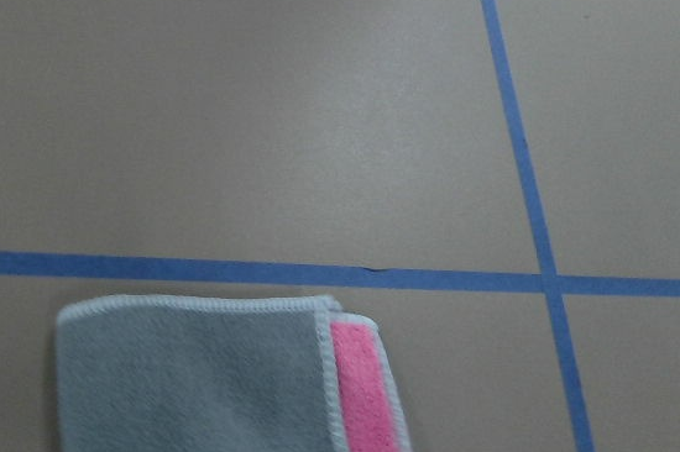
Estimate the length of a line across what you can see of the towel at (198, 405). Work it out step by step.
True size: about 14.2 cm
Edge pixels: (59, 405), (398, 405)
Size in pixels = 398 - 59 = 339 px
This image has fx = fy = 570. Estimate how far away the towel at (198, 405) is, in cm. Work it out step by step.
Depth = focal length * true size / size in pixels = 570 * 14.2 / 339 = 23.9 cm
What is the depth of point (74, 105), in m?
0.280
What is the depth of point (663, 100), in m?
0.364
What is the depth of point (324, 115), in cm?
30.8
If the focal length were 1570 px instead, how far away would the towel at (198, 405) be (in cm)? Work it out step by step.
Depth = focal length * true size / size in pixels = 1570 * 14.2 / 339 = 65.8 cm
